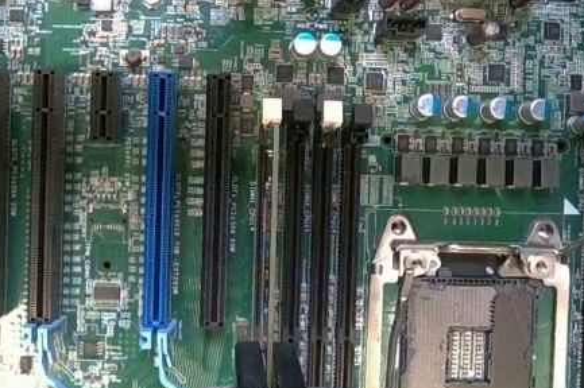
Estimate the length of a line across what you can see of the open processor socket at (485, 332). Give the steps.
Real size ≈ 7.6 cm
Opposite edges: (367, 330), (568, 335)
Size in the image = sqrt((568 - 367)^2 + (335 - 330)^2) = 201 px
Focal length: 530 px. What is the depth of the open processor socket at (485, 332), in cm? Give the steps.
Depth = focal length * real size / size in the image = 530 * 7.6 / 201 = 20.0 cm
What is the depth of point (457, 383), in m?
0.195
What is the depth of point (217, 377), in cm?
19.6
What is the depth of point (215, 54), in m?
0.195
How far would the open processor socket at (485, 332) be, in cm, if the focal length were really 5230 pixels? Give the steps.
Depth = focal length * real size / size in the image = 5230 * 7.6 / 201 = 197.8 cm
